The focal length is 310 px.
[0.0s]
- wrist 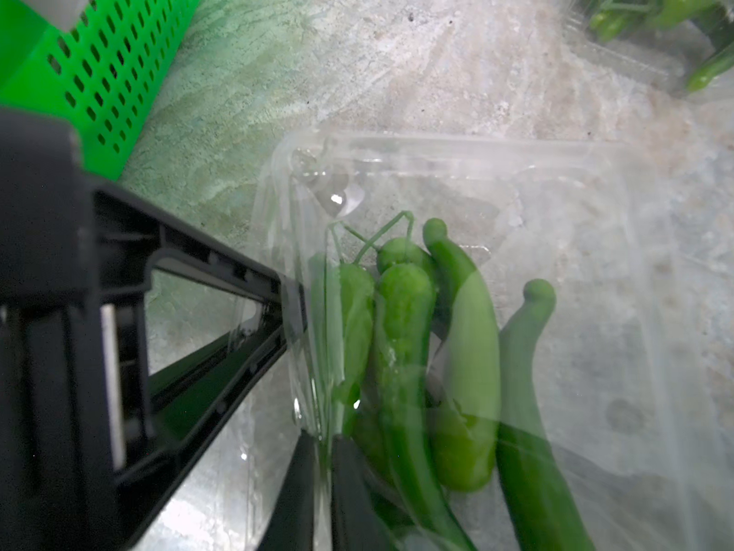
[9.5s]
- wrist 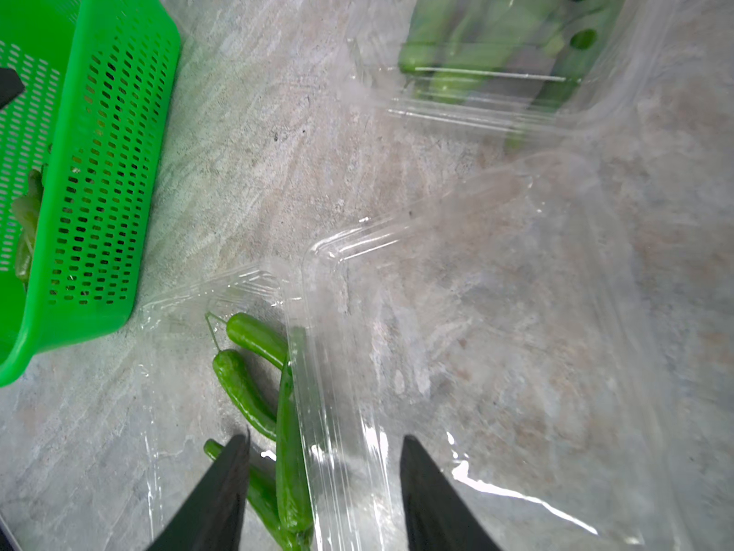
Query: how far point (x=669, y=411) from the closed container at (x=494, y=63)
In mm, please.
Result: Around 180 millimetres, point to point.
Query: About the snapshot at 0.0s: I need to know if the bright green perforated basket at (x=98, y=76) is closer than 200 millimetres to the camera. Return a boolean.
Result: True
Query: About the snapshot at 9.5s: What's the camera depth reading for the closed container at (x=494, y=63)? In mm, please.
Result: Estimated at 171 millimetres.
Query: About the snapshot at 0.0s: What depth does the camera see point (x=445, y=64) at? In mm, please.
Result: 210 millimetres.
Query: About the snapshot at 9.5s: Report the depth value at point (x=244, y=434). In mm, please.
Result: About 233 millimetres from the camera.
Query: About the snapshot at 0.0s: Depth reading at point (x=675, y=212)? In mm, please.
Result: Around 202 millimetres.
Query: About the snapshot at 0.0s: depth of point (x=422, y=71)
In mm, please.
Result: Around 207 millimetres.
